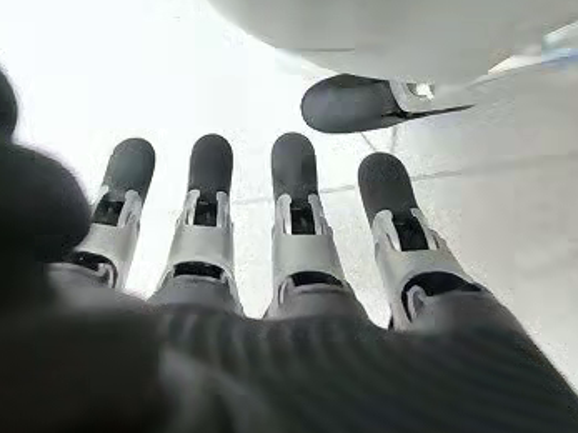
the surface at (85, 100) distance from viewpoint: 0.549 m
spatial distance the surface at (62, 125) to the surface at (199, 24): 0.209 m
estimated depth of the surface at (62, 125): 0.561 m
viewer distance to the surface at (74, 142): 0.569 m
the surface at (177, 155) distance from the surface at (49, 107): 0.169 m
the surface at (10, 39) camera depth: 0.526 m
